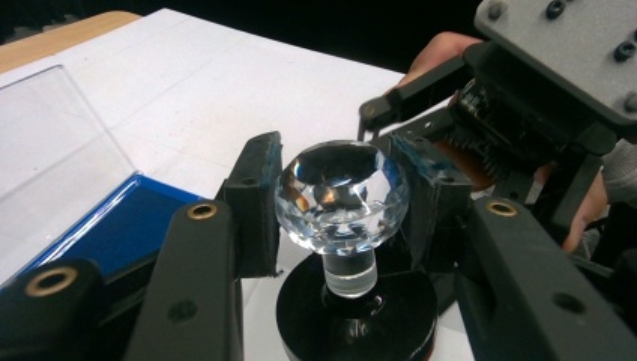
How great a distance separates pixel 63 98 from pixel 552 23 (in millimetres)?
246

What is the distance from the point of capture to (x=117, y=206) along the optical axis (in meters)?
0.219

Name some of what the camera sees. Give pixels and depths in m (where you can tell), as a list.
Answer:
- blue case (113,226): 0.209 m
- faceted crystal knob (341,194)

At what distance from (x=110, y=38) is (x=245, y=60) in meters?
0.176

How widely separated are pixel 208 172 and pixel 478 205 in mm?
239

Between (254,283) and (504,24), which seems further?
(254,283)

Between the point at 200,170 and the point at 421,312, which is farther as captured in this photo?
the point at 200,170

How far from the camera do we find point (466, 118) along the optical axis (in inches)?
5.85

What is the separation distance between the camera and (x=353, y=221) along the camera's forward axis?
0.084 metres

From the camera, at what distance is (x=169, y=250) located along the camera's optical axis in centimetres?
6.5

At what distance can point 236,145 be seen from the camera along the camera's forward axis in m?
0.307

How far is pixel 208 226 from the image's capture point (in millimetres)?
72

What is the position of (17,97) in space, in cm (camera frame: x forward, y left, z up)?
(17.7, 16.5, 4.6)

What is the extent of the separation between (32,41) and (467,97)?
53.5 centimetres

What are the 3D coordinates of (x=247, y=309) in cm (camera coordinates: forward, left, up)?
(19.8, 4.4, -7.8)

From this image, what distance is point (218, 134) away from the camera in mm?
315

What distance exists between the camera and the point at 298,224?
0.286ft

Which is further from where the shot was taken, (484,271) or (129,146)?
(129,146)
